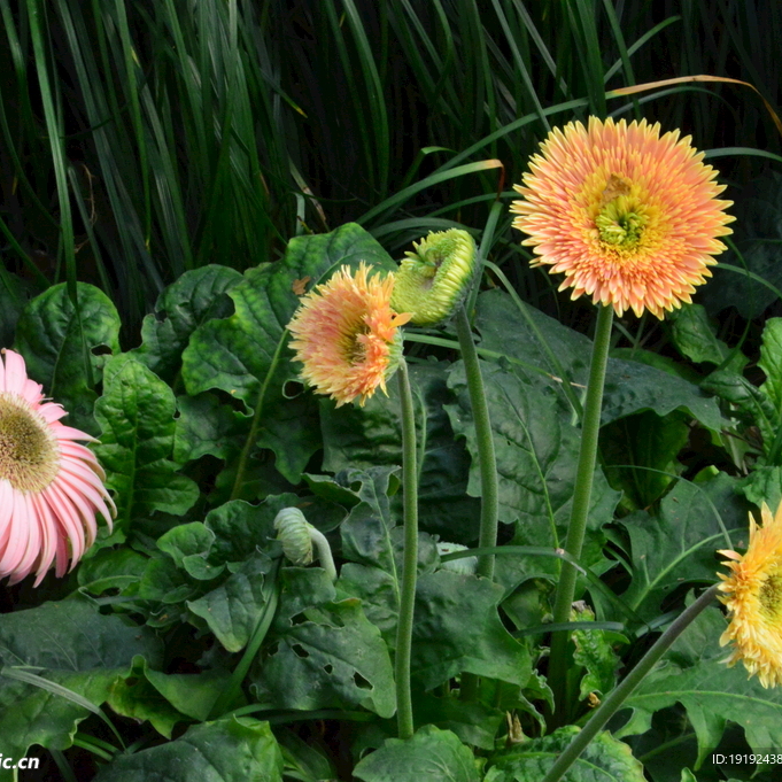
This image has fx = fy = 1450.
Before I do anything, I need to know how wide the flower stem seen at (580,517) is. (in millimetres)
It's about 6 millimeters across.
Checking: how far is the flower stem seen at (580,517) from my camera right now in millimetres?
The camera is 534 millimeters from the flower stem seen at (580,517).
